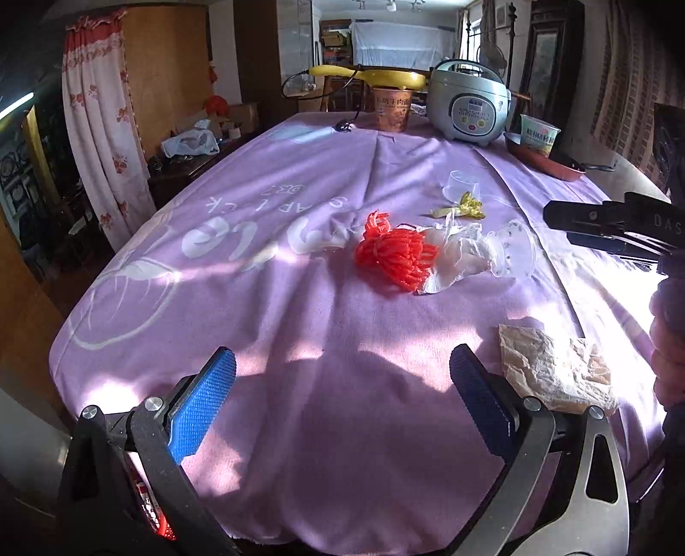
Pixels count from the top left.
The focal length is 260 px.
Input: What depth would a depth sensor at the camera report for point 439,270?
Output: approx. 0.212 m
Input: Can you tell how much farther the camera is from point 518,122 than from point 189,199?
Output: approx. 1.155 m
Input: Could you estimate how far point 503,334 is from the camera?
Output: approx. 0.171 m
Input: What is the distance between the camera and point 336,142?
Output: approx. 0.501 m
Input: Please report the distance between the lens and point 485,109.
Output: approx. 0.445 m
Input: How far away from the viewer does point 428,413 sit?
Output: approx. 0.133 m
